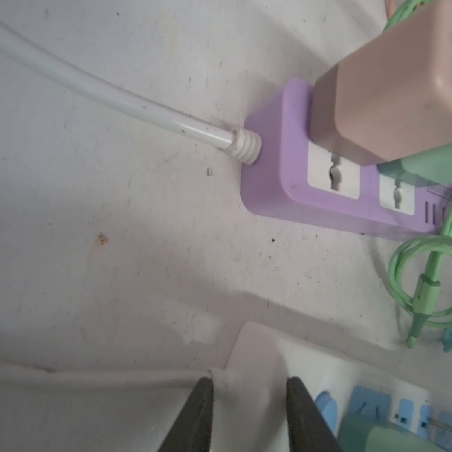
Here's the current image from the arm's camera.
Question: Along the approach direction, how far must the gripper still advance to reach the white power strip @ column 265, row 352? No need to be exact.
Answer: 1 cm forward.

